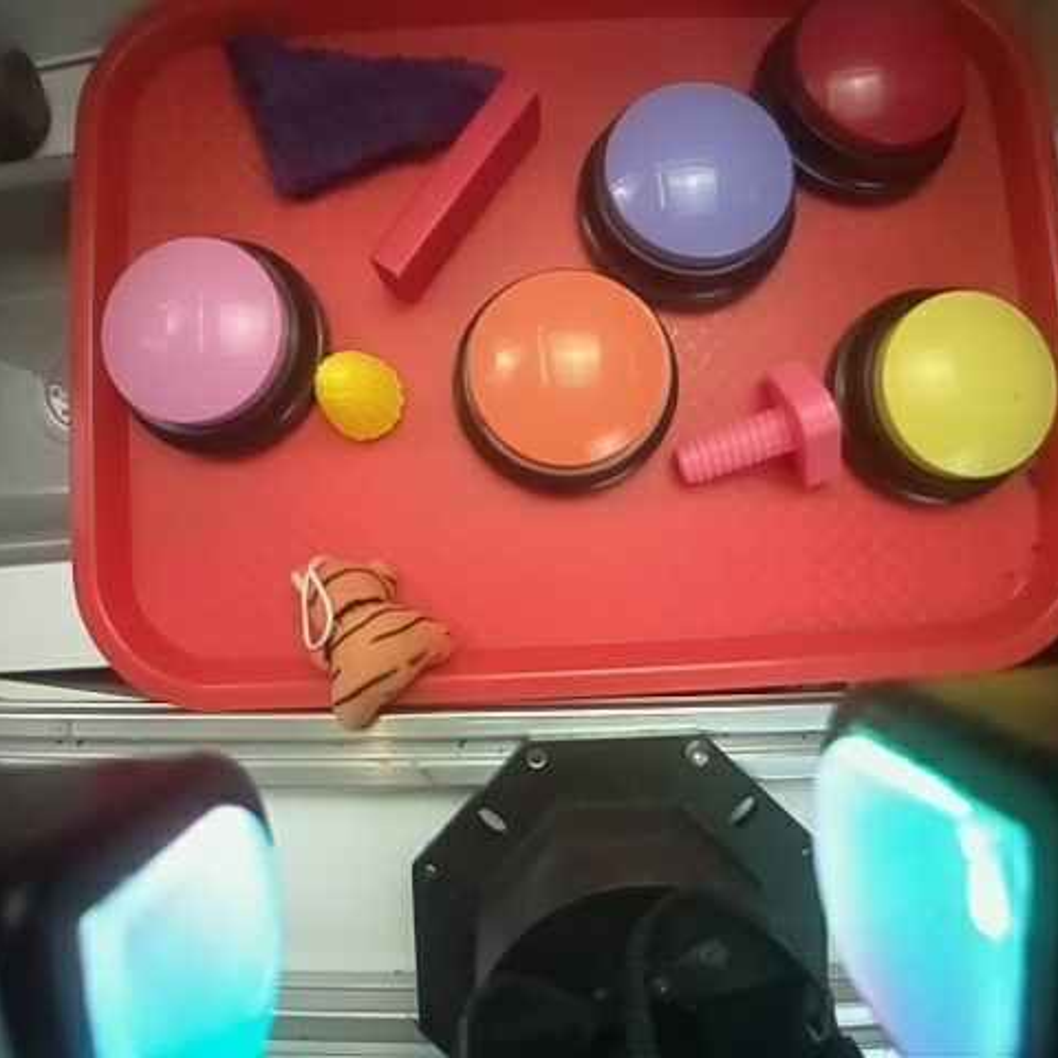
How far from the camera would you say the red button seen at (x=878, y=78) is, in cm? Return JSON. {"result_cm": 26}
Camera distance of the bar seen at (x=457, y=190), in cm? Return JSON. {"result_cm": 26}
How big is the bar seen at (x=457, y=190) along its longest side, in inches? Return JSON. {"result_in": 4}
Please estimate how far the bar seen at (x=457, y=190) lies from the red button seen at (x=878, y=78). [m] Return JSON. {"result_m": 0.17}
